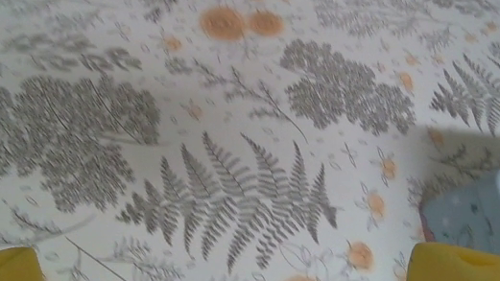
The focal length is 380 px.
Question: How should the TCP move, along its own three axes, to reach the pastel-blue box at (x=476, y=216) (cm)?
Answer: It's 16.5 cm right, 8.6 cm down and 12.1 cm forward.

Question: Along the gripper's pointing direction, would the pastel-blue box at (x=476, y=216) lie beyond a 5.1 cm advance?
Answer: yes

